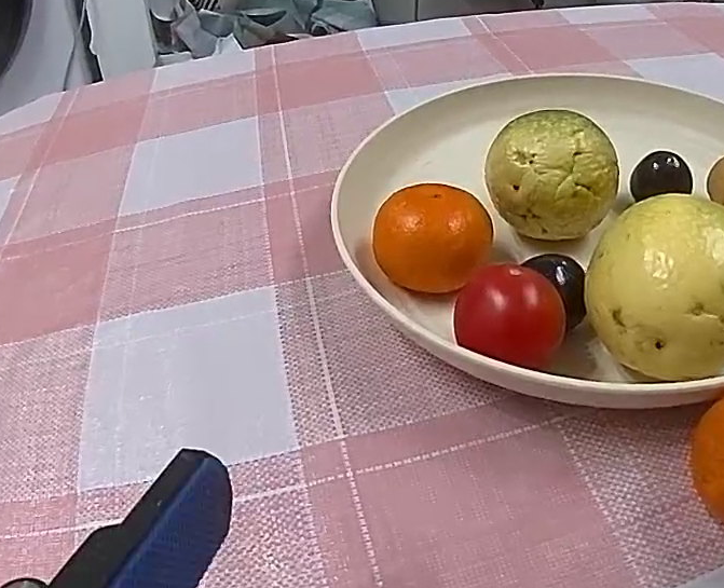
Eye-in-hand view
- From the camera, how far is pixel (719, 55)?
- approximately 15.1 inches
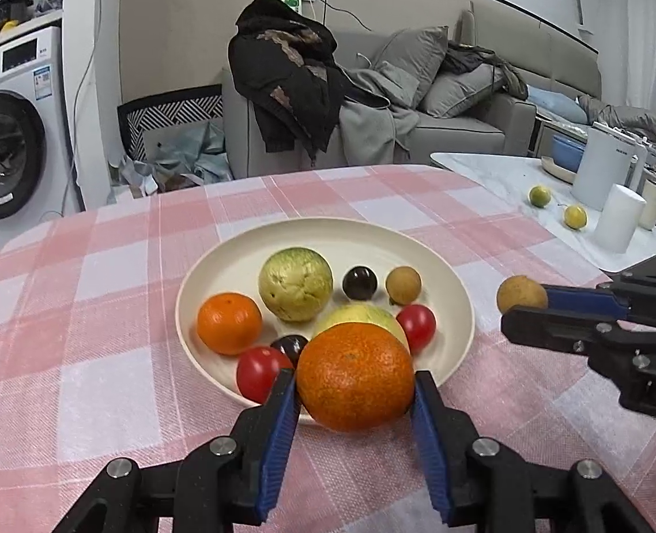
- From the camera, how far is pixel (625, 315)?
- approximately 5.0 inches
